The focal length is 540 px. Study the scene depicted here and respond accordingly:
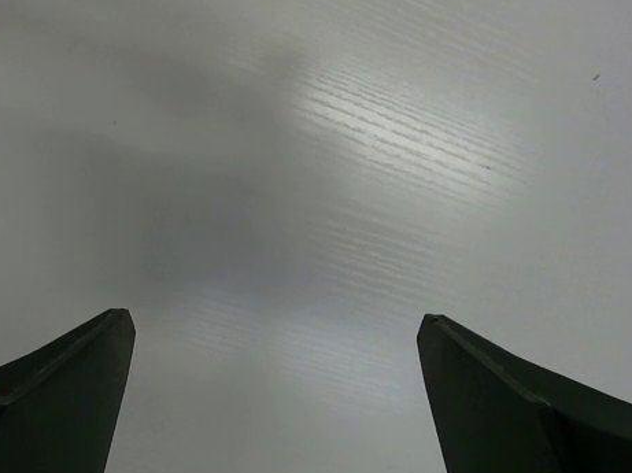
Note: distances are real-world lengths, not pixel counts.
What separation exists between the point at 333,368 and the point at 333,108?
0.135 m

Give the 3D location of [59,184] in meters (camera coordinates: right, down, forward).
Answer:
(-0.125, -0.025, 0.254)

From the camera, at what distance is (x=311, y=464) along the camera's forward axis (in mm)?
303

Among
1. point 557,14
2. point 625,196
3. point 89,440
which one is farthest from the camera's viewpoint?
point 625,196

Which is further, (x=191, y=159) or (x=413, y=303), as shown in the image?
(x=413, y=303)

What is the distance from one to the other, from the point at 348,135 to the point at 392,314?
95 millimetres

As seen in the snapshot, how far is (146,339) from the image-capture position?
277mm

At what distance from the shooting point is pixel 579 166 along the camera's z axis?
10.69 inches

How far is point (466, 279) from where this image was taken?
0.282 meters

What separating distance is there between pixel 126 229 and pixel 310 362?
118 millimetres

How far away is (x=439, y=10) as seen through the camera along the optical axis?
9.80 inches

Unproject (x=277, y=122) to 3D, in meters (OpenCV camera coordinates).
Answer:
(-0.018, -0.054, 0.255)

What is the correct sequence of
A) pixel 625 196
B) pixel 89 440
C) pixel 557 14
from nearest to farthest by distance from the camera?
1. pixel 89 440
2. pixel 557 14
3. pixel 625 196

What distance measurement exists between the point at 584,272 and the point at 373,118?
0.137 metres

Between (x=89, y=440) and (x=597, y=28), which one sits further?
(x=597, y=28)

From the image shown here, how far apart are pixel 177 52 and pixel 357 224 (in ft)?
0.384

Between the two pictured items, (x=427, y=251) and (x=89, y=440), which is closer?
(x=89, y=440)

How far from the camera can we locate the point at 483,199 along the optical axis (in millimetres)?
272

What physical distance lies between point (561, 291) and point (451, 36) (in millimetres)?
141

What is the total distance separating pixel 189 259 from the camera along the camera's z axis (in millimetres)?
268

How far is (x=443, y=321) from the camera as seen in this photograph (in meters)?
0.133

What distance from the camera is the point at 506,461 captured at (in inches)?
3.63

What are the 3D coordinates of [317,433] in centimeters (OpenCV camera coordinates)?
(0.1, 11.0, 29.8)
